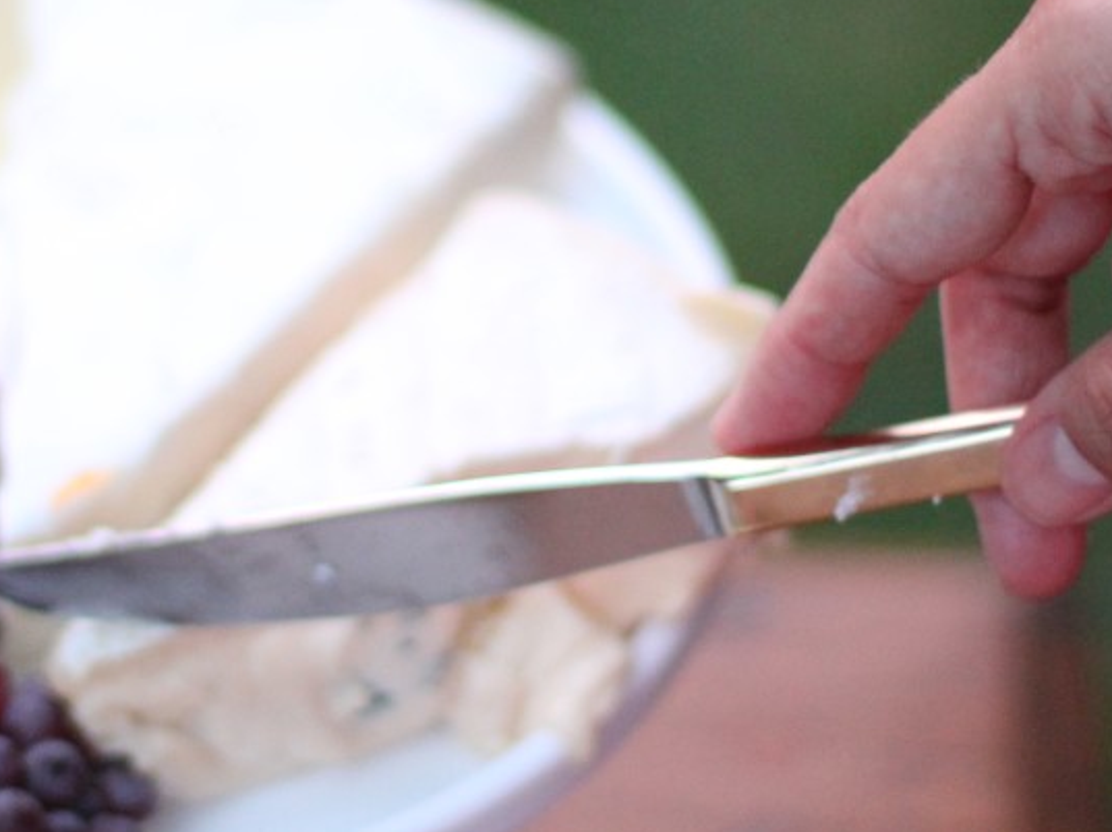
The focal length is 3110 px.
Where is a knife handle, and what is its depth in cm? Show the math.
Pixel: (866, 472)
Edges: (721, 508), (1015, 427)
Apparent span = √((1015 − 721)² + (508 − 427)²) = 305 px
Real span ≈ 4.8 cm
Depth = focal length × real span ÷ apparent span = 3110 × 4.8 ÷ 305 = 48.9 cm
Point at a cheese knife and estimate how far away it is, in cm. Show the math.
Pixel: (487, 526)
Edges: (5, 595), (997, 460)
Apparent span = √((997 − 5)² + (595 − 460)²) = 1001 px
Real span ≈ 15.8 cm
Depth = focal length × real span ÷ apparent span = 3110 × 15.8 ÷ 1001 = 49.1 cm
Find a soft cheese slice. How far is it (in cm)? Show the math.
Pixel: (423, 417)
Edges: (168, 785), (665, 270)
Apparent span = √((665 − 168)² + (785 − 270)²) = 716 px
Real span ≈ 12.3 cm
Depth = focal length × real span ÷ apparent span = 3110 × 12.3 ÷ 716 = 53.4 cm
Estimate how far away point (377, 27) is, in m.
0.654
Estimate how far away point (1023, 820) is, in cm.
67.2
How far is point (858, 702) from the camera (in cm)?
70.3
